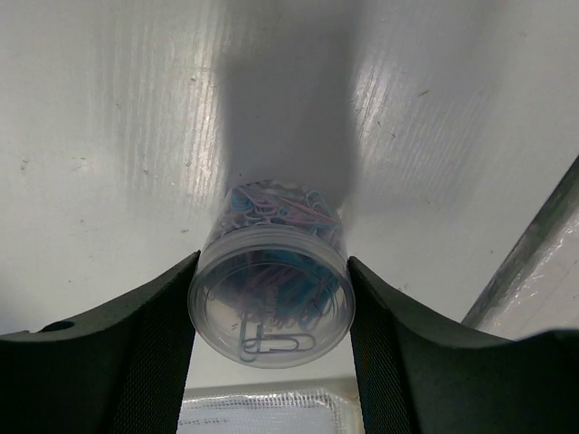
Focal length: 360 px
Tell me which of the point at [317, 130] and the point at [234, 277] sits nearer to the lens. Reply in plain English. Of the point at [317, 130] and the point at [234, 277], the one in front from the camera's view is the point at [234, 277].
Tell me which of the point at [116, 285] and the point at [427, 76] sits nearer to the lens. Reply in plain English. Of the point at [116, 285] and the point at [427, 76], the one in front from the camera's view is the point at [427, 76].
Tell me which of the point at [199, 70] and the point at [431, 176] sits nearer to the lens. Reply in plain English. Of the point at [199, 70] and the point at [431, 176], the one in front from the camera's view is the point at [199, 70].
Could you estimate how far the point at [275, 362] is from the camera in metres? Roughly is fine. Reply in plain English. In camera coordinates, the point at [275, 362] has a depth of 0.13 m.
